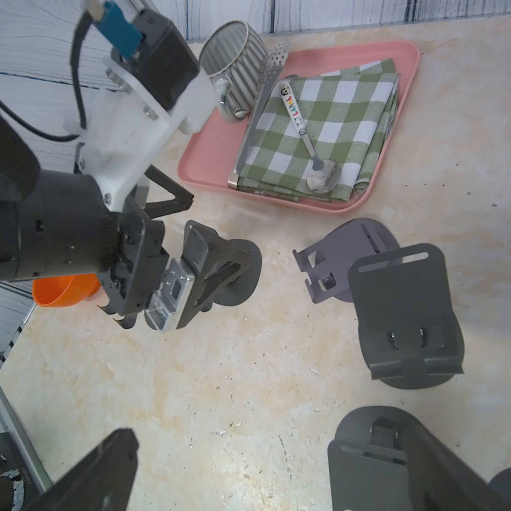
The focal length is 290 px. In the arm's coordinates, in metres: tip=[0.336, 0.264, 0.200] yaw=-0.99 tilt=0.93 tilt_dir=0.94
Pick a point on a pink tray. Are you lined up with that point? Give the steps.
Pink tray: at (207, 162)
Where the gripper would land, going straight down: (364, 411)
Gap right in the picture ≈ -0.197 m
Gap up in the picture ≈ 0.322 m
Picture right, in the arm's axes = (cos(yaw), sin(yaw)) = (cos(-0.99), sin(-0.99)) = (0.549, -0.836)
Picture up, in the arm's axes = (-sin(yaw), cos(yaw)) = (0.836, 0.549)
Move = gap right * picture right + gap up * picture up = -0.197 * (0.549, -0.836) + 0.322 * (0.836, 0.549) = (0.161, 0.341) m
New position = tip + move = (0.336, 0.264) + (0.161, 0.341) = (0.497, 0.605) m
Distance to move = sqrt(0.161^2 + 0.341^2) = 0.377 m
Lined up (within 0.02 m)? 0.377 >= 0.02, so no
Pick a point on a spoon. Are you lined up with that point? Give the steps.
Spoon: at (323, 178)
Where the gripper would land, going straight down: (364, 411)
Gap right in the picture ≈ -0.014 m
Gap up in the picture ≈ 0.219 m
Picture right, in the arm's axes = (cos(yaw), sin(yaw)) = (cos(-0.99), sin(-0.99)) = (0.549, -0.836)
Picture up, in the arm's axes = (-sin(yaw), cos(yaw)) = (0.836, 0.549)
Move = gap right * picture right + gap up * picture up = -0.014 * (0.549, -0.836) + 0.219 * (0.836, 0.549) = (0.175, 0.132) m
New position = tip + move = (0.336, 0.264) + (0.175, 0.132) = (0.511, 0.396) m
Distance to move = sqrt(0.175^2 + 0.132^2) = 0.219 m
Lined up (within 0.02 m)? 0.219 >= 0.02, so no
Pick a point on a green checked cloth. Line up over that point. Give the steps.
Green checked cloth: at (349, 100)
Where the gripper would land, going straight down: (364, 411)
Gap right in the picture ≈ 0.022 m (measured parallel to the ground, though from here the point appears left of the landing spot)
Gap up in the picture ≈ 0.318 m
Picture right, in the arm's axes = (cos(yaw), sin(yaw)) = (cos(-0.99), sin(-0.99)) = (0.549, -0.836)
Picture up, in the arm's axes = (-sin(yaw), cos(yaw)) = (0.836, 0.549)
Move = gap right * picture right + gap up * picture up = 0.022 * (0.549, -0.836) + 0.318 * (0.836, 0.549) = (0.278, 0.156) m
New position = tip + move = (0.336, 0.264) + (0.278, 0.156) = (0.614, 0.420) m
Distance to move = sqrt(0.278^2 + 0.156^2) = 0.319 m
Lined up to begin with (within 0.02 m)? 0.319 >= 0.02, so no
